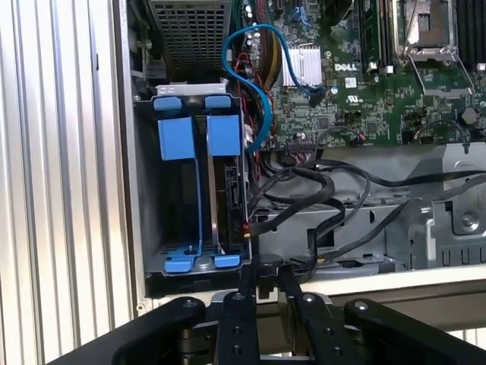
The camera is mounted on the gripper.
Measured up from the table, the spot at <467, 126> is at 0.7 inches.
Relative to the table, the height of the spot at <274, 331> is 6.5 inches.
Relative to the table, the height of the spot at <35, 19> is 0.0 inches.
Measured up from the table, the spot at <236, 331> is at 10.2 inches.
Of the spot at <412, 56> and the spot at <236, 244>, the spot at <236, 244> is higher.
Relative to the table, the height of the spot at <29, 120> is 0.0 inches.
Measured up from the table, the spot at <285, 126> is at 0.7 inches.
